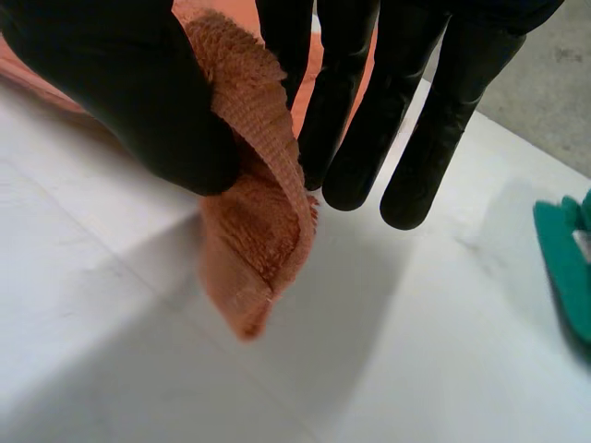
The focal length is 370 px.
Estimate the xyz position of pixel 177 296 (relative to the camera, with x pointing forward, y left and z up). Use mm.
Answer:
(124, 39, -27)

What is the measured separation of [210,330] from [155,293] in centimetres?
2.2

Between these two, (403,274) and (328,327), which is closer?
(328,327)

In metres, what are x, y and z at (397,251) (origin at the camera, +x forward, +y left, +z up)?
(0.188, -0.054, -0.017)

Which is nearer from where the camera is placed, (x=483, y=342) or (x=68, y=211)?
(x=68, y=211)

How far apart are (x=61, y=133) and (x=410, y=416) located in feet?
0.59

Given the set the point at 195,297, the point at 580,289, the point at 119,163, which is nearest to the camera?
the point at 195,297

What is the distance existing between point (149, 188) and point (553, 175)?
46.1 cm

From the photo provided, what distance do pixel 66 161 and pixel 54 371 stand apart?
86 millimetres

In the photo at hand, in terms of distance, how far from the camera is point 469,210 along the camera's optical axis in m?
0.25

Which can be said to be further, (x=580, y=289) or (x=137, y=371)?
(x=580, y=289)

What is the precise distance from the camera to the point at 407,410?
128 millimetres

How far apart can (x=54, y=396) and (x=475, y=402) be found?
14.3cm

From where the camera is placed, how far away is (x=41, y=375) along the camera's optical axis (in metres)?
0.10

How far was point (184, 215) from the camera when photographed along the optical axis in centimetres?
14.8

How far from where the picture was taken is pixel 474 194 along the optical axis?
278 mm

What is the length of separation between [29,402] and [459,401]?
0.14 meters

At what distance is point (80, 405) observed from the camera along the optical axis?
0.309ft

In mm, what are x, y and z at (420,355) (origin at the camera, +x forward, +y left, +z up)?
(146, -52, -55)

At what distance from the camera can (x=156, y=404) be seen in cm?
10.1

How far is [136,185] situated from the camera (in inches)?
5.94

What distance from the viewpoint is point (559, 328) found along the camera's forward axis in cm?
19.3

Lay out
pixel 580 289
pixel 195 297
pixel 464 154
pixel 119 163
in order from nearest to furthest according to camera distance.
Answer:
pixel 195 297, pixel 119 163, pixel 580 289, pixel 464 154
